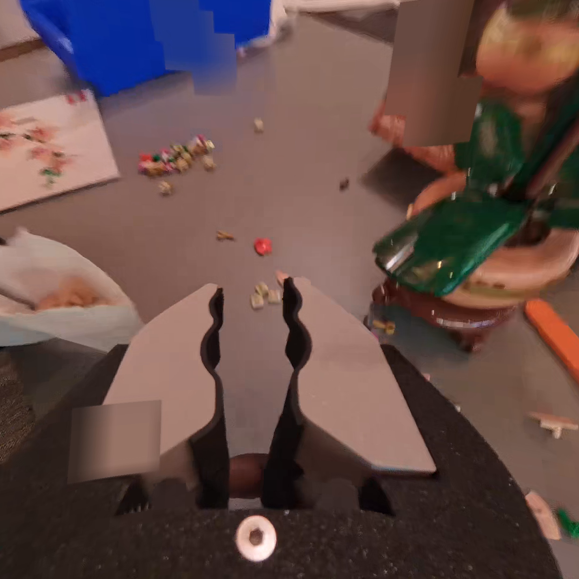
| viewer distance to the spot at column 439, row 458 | 6.6 cm |
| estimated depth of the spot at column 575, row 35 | 21.5 cm |
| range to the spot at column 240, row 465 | 16.6 cm |
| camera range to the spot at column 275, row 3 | 57.7 cm |
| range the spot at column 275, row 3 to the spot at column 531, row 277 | 63.5 cm |
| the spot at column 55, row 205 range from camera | 29.2 cm |
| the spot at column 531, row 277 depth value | 16.4 cm |
